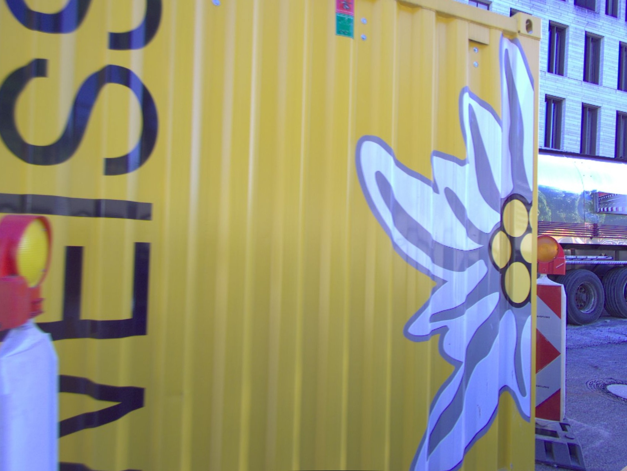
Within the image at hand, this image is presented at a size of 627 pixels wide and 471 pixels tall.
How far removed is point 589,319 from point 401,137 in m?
7.62

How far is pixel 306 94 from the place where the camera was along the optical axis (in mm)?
1574

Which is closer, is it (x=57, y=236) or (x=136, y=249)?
(x=57, y=236)

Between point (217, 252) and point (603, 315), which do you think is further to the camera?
point (603, 315)

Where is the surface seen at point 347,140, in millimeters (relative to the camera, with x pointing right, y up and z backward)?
(141, 377, -1591)

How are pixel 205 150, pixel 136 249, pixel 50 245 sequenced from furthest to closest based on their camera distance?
pixel 205 150 > pixel 136 249 > pixel 50 245

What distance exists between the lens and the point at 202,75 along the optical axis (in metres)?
1.45

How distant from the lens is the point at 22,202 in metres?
1.39

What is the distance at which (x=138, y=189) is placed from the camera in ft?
4.40

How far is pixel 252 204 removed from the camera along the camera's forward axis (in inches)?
66.6

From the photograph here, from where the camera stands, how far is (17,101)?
145 centimetres

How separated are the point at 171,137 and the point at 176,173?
12 cm

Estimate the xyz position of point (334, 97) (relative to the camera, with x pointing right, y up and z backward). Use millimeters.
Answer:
(90, 550, -1604)

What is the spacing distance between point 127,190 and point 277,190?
0.60 metres

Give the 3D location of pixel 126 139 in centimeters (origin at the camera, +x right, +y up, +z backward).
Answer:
(-61, 30, -131)

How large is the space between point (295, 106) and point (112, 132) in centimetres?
63

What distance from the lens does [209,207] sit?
1.43m

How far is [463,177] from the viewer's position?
1972 mm

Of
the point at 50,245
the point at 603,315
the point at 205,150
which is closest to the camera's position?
the point at 50,245

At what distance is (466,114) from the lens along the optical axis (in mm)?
2013

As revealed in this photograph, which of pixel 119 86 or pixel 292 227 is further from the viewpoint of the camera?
pixel 292 227

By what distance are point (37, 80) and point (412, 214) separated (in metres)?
1.53

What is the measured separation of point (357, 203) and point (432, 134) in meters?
0.60
